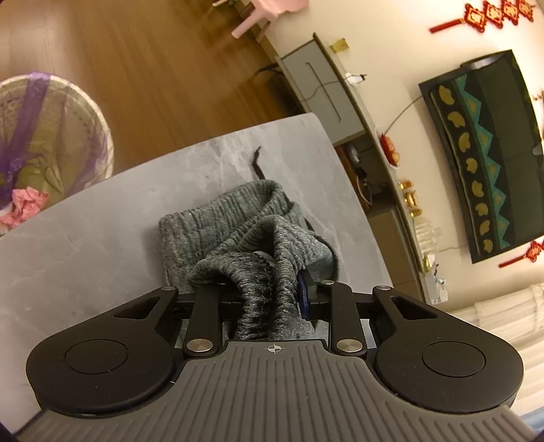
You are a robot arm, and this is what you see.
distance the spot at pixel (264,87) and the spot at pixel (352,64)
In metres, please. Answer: Around 0.66 m.
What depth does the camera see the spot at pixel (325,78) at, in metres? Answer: Estimated at 1.32 m.
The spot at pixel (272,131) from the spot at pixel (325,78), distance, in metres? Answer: I'd say 1.22 m.
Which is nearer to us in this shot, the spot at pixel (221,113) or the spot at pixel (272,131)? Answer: The spot at pixel (272,131), by the look of it.
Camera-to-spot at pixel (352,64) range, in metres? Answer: Its depth is about 1.51 m.
